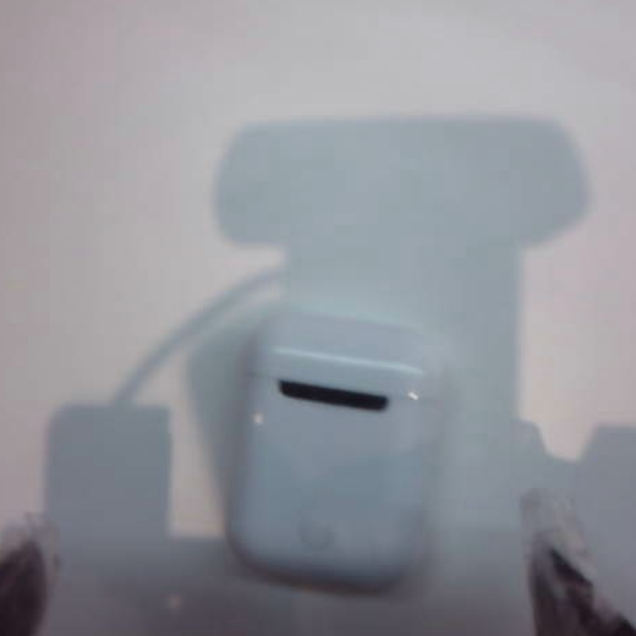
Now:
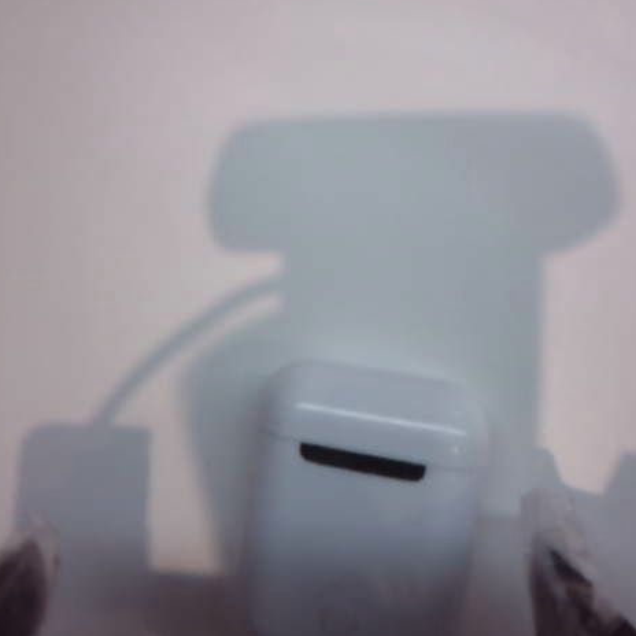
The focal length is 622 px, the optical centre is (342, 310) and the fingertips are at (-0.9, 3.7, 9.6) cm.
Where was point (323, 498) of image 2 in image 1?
[299, 428]
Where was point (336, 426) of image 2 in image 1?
[310, 366]
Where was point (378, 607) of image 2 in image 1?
[350, 522]
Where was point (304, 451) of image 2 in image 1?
[284, 388]
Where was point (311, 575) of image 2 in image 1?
[291, 495]
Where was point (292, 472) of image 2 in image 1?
[273, 406]
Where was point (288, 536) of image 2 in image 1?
[270, 463]
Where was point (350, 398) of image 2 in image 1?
[322, 341]
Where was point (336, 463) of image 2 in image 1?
[311, 398]
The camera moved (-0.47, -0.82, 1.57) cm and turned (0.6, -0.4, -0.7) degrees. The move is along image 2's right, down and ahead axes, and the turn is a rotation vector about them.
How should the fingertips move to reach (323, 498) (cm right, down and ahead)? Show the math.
Same point in image 1: (299, 428)
Lens distortion: small
With the camera's turn undone = (299, 428) rotated by (-0.6, 0.4, 0.7) degrees = (302, 434)
Disparity in y = 434 - 498 = -64 px
Pixels from centre = 434 - 310 = 124 px
Depth = (focal length * move down - pixels from centre * move ahead) / disparity = (622 * (-0.82) - 124 * 1.57) / (-64) = (-510.04 - 194.68) / (-64) = -704.72 / (-64) = 11.0 cm
Right of the camera = (x - centre x) * depth / focal length = (323 - 342) * 11.0 / 622 = -0.3 cm
Down from the camera = (y - centre y) * depth / focal length = (498 - 310) * 11.0 / 622 = 3.3 cm
From the fingertips = (right, down, depth) - fingertips = (-0.3, 3.3, 11.0) - (-0.9, 3.7, 9.6) = (0.6, -0.4, 1.4) cm
If I closed now, would that point be between the fingertips? maybe
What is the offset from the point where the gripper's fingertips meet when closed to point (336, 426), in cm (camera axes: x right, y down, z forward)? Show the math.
Same point in image 1: (310, 366)
Lens distortion: small
With the camera's turn undone = (310, 366) rotated by (-0.6, 0.4, 0.7) degrees = (314, 372)
Disparity in y = 372 - 426 = -54 px
Pixels from centre = 372 - 310 = 62 px
Depth = (focal length * move down - pixels from centre * move ahead) / disparity = (622 * (-0.82) - 62 * 1.57) / (-54) = (-510.04 - 97.34) / (-54) = -607.38 / (-54) = 11.2 cm
Right of the camera = (x - centre x) * depth / focal length = (336 - 342) * 11.2 / 622 = -0.1 cm
Down from the camera = (y - centre y) * depth / focal length = (426 - 310) * 11.2 / 622 = 2.1 cm
From the fingertips = (right, down, depth) - fingertips = (-0.1, 2.1, 11.2) - (-0.9, 3.7, 9.6) = (0.8, -1.6, 1.6) cm
If I closed now, would that point be between the fingertips? no
